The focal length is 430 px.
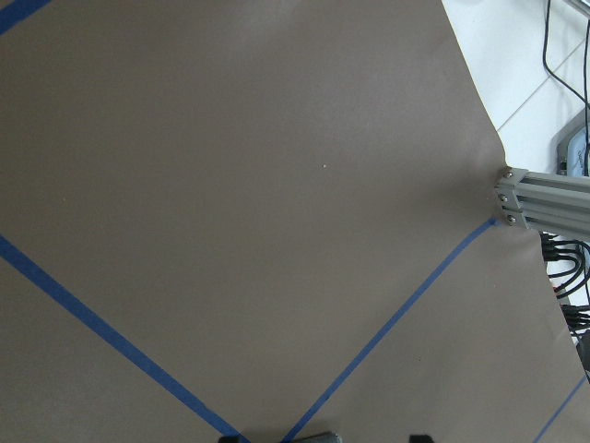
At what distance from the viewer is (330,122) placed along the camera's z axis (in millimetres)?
366

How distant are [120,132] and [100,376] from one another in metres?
0.182

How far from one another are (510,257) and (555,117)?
0.287 meters

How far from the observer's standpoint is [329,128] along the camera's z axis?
367mm

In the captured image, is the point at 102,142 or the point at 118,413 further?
the point at 118,413

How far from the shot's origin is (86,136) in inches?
11.14

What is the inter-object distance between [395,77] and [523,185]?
187mm

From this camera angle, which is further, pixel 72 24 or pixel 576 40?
pixel 576 40

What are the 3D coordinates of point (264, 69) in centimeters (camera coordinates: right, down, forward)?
(-2.4, -11.8, 32.8)

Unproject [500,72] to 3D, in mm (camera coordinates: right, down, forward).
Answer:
(281, -207, 586)

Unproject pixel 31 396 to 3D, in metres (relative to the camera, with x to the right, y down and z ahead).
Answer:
(-0.187, 0.123, 0.303)

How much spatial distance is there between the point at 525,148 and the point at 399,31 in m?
0.375

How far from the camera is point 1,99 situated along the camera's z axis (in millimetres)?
257

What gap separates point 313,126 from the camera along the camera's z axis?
359 millimetres

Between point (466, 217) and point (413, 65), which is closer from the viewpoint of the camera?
point (413, 65)

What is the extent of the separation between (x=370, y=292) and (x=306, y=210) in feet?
0.387

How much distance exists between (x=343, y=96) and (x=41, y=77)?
0.223 metres

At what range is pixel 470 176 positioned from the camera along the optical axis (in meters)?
0.458

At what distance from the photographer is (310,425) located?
1.419ft

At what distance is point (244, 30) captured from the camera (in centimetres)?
31.5

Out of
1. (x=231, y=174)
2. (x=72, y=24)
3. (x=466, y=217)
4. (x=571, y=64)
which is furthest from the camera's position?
(x=571, y=64)

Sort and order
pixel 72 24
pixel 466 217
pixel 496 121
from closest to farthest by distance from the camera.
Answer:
pixel 72 24
pixel 466 217
pixel 496 121

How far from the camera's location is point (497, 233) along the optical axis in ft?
1.641
